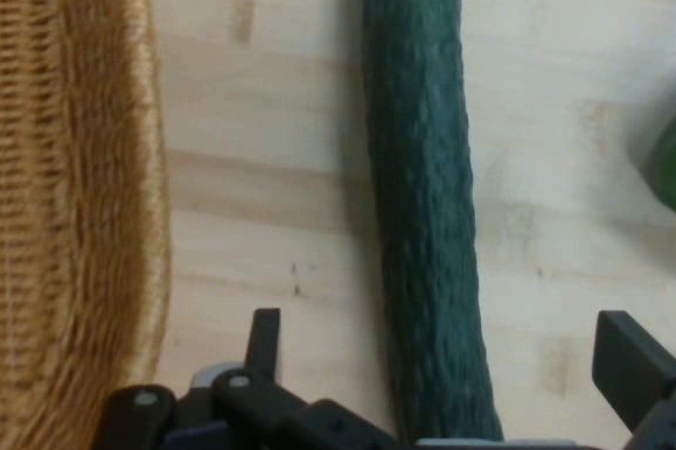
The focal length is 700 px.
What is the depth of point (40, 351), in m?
0.26
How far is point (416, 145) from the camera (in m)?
0.26
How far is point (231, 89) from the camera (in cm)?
28.6
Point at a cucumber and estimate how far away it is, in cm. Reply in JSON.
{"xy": [423, 191], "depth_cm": 25.4}
